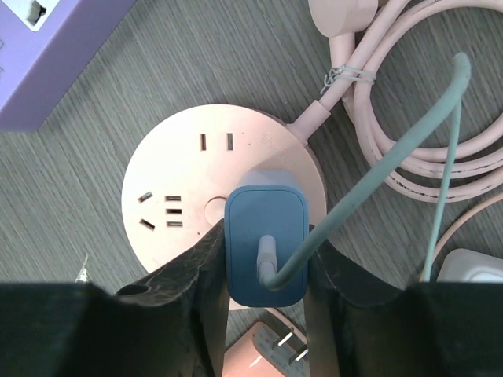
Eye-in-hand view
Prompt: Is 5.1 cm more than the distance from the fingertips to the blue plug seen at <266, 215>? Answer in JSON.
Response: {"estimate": true}

